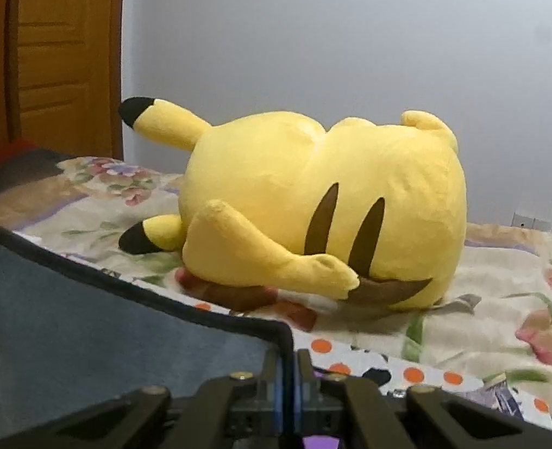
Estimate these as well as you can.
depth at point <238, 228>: 41 cm
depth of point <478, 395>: 27 cm
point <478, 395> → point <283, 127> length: 38 cm
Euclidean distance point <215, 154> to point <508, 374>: 43 cm
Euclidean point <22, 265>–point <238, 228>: 25 cm
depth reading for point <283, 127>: 50 cm
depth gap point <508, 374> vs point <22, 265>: 18 cm
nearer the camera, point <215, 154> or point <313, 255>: point <313, 255>
